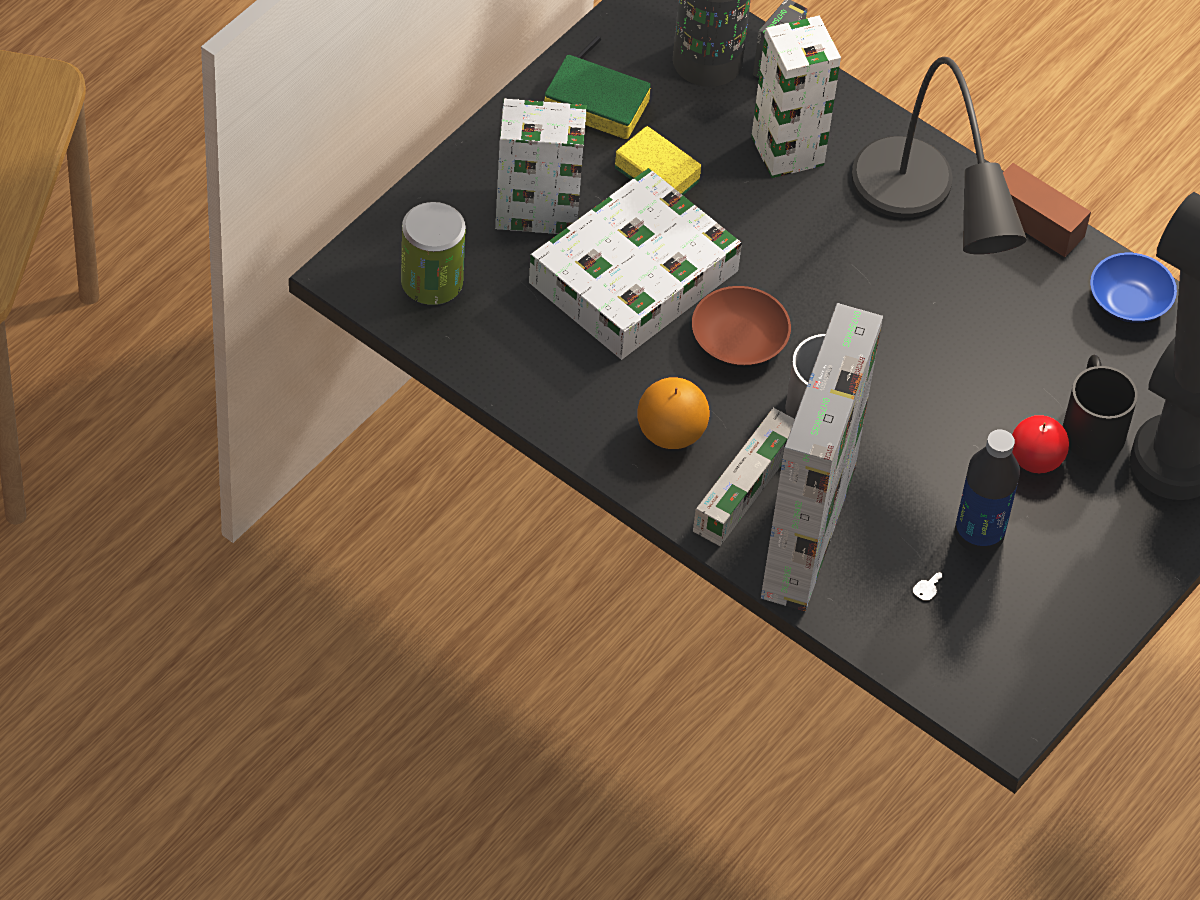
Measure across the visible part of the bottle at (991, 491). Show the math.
Physical span ≈ 5.7 cm
Edge pixels: (964, 485), (1013, 496)
Span in the image = √((1013 - 964)² + (496 - 485)²) = 50 px
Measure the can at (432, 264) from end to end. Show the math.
Physical span ≈ 12.5 cm
Edge pixels: (431, 304), (434, 202)
Span in the image = √((434 - 431)² + (304 - 202)²) = 102 px
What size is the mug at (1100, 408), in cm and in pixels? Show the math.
Physical span ≈ 10.9 cm
Edge pixels: (1087, 458), (1111, 367)
Span in the image = √((1111 - 1087)² + (458 - 367)²) = 94 px
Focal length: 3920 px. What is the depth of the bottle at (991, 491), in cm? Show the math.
Depth = focal length × physical span / span in the image = 3920 × 5.7 / 50 = 446.9 cm
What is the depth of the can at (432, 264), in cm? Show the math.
Depth = focal length × physical span / span in the image = 3920 × 12.5 / 102 = 480.4 cm
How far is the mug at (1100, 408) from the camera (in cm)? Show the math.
Depth = focal length × physical span / span in the image = 3920 × 10.9 / 94 = 454.6 cm
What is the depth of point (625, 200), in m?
4.686
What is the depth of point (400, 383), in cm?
536.6
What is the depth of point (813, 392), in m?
4.236
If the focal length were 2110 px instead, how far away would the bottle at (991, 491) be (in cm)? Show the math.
Depth = focal length × physical span / span in the image = 2110 × 5.7 / 50 = 240.5 cm
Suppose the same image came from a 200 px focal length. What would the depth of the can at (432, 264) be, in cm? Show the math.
Depth = focal length × physical span / span in the image = 200 × 12.5 / 102 = 24.5 cm
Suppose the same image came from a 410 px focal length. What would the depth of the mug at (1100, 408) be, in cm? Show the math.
Depth = focal length × physical span / span in the image = 410 × 10.9 / 94 = 47.5 cm
